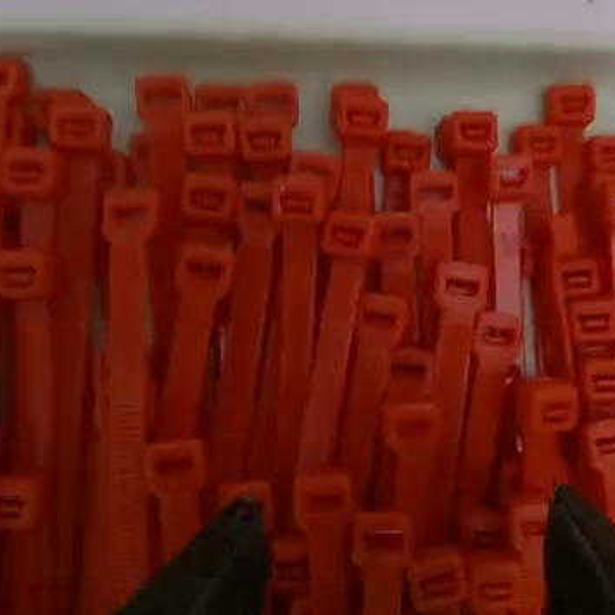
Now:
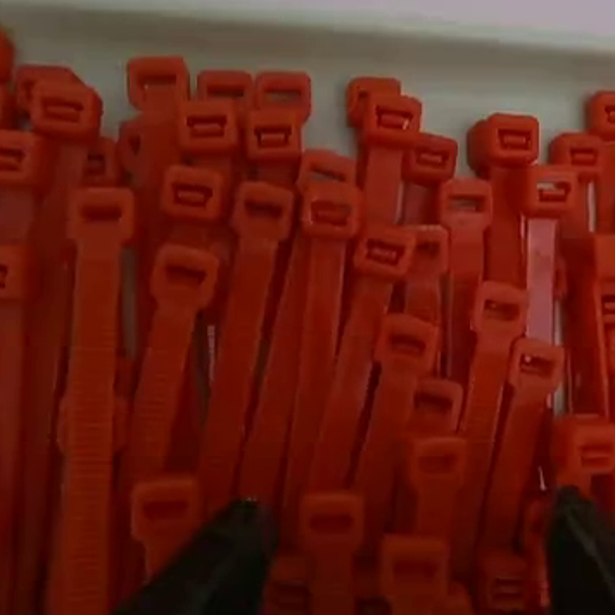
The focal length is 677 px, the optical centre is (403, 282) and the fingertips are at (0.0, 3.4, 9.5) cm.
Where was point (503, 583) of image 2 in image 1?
[482, 534]
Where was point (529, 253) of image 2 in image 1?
[495, 234]
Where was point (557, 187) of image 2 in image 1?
[518, 173]
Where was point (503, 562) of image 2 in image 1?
[481, 516]
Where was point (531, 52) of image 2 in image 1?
[491, 52]
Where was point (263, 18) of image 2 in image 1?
[252, 34]
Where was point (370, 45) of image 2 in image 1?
[350, 54]
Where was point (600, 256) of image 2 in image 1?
[556, 235]
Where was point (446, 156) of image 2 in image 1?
[422, 150]
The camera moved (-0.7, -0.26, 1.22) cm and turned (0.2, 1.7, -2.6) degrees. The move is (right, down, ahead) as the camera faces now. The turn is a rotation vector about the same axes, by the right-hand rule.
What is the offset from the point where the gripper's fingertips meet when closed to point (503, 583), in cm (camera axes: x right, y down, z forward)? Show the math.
In image 1: (482, 534)
Lens distortion: small
Without the rotation = (482, 534) rotated by (-0.2, -1.7, 2.6) degrees = (450, 539)
Shift in x = 450 - 503 = -53 px
Pixels from centre = 450 - 403 = 47 px
Depth = (focal length * move right - pixels from centre * move ahead) / shift = (677 * (-0.7) - 47 * 1.22) / (-53) = (-473.9 - 57.34) / (-53) = -531.24 / (-53) = 10.0 cm
Right of the camera = (x - centre x) * depth / focal length = (503 - 403) * 10.0 / 677 = 1.5 cm
Down from the camera = (y - centre y) * depth / focal length = (583 - 282) * 10.0 / 677 = 4.4 cm
From the fingertips = (right, down, depth) - fingertips = (1.5, 4.4, 10.0) - (0.0, 3.4, 9.5) = (1.5, 1.0, 0.5) cm
Would closing now pinch that exact spot? maybe
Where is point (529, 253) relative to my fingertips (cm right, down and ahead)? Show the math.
In image 1: (495, 234)
Lens distortion: small
Without the rotation = (495, 234) rotated by (-0.2, -1.7, 2.6) degrees = (477, 240)
Shift in x = 477 - 529 = -52 px
Pixels from centre = 477 - 403 = 74 px
Depth = (focal length * move right - pixels from centre * move ahead) / shift = (677 * (-0.7) - 74 * 1.22) / (-52) = (-473.9 - 90.28) / (-52) = -564.18 / (-52) = 10.8 cm
Right of the camera = (x - centre x) * depth / focal length = (529 - 403) * 10.8 / 677 = 2.0 cm
Down from the camera = (y - centre y) * depth / focal length = (253 - 282) * 10.8 / 677 = -0.5 cm
From the fingertips = (right, down, depth) - fingertips = (2.0, -0.5, 10.8) - (0.0, 3.4, 9.5) = (2.0, -3.9, 1.3) cm
Would closing now pinch that exact spot? no
